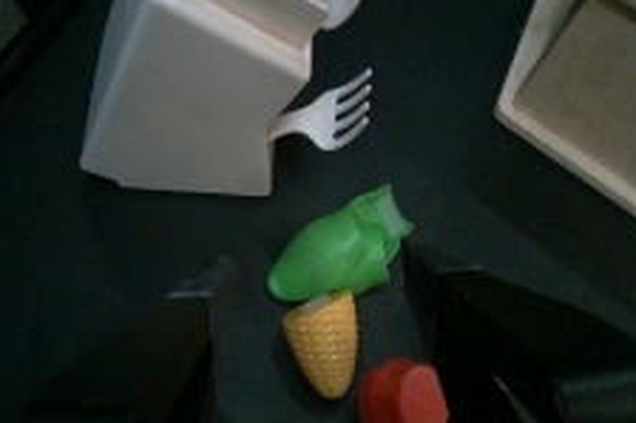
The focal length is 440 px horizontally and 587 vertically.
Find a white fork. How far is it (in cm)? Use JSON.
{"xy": [333, 109], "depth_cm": 20.0}
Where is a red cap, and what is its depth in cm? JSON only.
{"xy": [401, 404], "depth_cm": 17.0}
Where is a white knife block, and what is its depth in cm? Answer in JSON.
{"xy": [188, 18], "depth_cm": 14.9}
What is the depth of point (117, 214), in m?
0.262
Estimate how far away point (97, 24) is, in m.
0.296
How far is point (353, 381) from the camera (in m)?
0.242
